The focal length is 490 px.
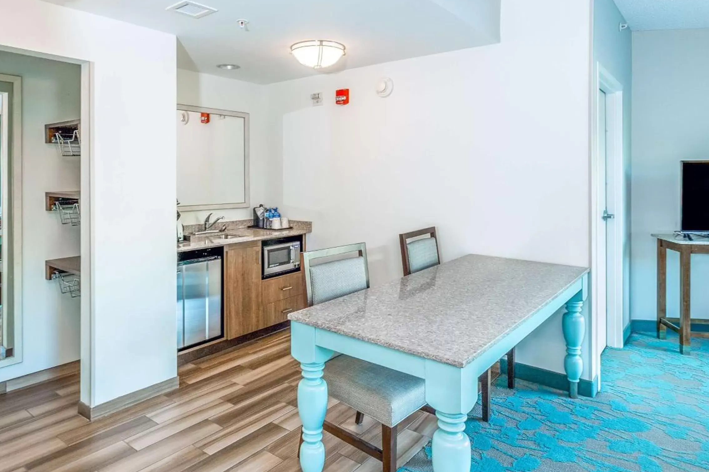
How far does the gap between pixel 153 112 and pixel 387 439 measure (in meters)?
2.24

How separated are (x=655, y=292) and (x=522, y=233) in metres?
1.81

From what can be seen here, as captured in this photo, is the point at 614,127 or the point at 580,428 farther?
the point at 614,127

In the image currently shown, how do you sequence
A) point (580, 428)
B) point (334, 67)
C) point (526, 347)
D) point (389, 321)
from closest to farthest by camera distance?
point (389, 321) → point (580, 428) → point (526, 347) → point (334, 67)

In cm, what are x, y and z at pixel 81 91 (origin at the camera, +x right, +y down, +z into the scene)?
(-143, -76, 268)

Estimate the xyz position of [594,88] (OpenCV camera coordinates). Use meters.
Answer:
(1.37, -0.84, 2.72)

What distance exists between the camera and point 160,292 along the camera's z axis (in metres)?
2.99

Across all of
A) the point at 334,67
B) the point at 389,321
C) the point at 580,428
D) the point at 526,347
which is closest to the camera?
the point at 389,321

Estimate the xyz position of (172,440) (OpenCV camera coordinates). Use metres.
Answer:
(-0.89, 1.01, 2.44)

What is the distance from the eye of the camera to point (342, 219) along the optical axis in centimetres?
407

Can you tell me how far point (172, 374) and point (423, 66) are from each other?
8.65 feet

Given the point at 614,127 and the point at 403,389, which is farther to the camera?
the point at 614,127

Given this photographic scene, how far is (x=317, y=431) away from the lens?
6.06 ft

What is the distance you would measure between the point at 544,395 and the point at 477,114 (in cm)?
181

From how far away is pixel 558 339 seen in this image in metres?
2.88

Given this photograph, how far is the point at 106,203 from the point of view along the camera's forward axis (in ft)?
8.88

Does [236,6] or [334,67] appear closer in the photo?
[236,6]

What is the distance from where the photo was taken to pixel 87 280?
8.89 ft

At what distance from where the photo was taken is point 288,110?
4426 millimetres

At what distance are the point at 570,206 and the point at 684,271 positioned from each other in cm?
134

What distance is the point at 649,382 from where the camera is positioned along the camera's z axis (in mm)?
2954

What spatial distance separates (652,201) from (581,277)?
1.94 metres

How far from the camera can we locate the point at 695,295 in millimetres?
3928
